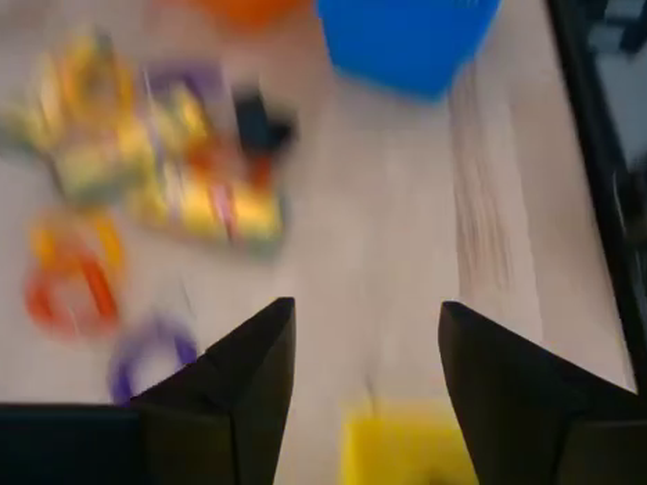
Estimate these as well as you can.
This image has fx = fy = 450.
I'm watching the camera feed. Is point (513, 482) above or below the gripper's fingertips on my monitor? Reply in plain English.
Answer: Point (513, 482) appears below the gripper's fingertips in the picture.
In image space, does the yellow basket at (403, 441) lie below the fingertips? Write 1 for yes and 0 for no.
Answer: 1.
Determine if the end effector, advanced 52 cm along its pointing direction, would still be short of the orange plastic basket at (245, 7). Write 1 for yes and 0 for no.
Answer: 0
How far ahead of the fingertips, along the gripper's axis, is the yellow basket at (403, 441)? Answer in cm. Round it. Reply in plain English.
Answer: Looking down the gripper's axis, the fingertips are behind the yellow basket at (403, 441) by 8 cm.
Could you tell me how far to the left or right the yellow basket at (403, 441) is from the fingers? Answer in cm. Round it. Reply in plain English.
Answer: The left-right offset of the yellow basket at (403, 441) with respect to the end effector is 3 cm right.
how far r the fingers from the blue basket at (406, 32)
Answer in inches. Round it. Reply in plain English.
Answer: The gap from the gripper tips to the blue basket at (406, 32) is around 9 in.
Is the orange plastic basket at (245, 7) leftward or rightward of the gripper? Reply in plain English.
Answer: For alignment with the orange plastic basket at (245, 7), the direction of travel is left.
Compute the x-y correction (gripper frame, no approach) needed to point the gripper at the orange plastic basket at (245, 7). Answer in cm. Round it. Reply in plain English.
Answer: The sideways and vertical offset from the gripper's axis to the orange plastic basket at (245, 7) is 7 cm left and 11 cm up.
